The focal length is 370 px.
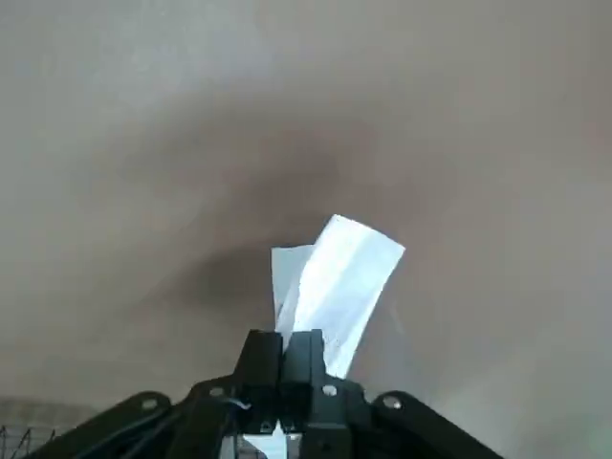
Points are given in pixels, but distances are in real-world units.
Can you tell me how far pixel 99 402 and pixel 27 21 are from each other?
0.218 metres

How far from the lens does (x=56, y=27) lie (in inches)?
6.36

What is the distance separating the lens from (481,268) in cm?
25.0

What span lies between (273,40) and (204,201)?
89 millimetres

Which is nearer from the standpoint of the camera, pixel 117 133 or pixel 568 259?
pixel 117 133

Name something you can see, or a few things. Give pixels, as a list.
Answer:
- white tissue [334,278]

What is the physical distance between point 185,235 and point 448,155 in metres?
0.158

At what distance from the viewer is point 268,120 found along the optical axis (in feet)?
0.628

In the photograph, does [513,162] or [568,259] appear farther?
[568,259]

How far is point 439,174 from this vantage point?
21.9 cm

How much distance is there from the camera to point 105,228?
198 millimetres

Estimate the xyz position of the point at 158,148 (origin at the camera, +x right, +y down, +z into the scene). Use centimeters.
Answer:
(-7.7, -4.3, 18.7)

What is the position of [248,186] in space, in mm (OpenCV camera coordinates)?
(-33, -25, 203)

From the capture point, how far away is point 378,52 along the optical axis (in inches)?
7.39

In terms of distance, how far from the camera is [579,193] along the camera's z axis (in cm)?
24.1

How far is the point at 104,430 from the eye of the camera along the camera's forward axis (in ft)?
0.273

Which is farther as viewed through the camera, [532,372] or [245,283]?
[532,372]

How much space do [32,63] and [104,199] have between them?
67 millimetres
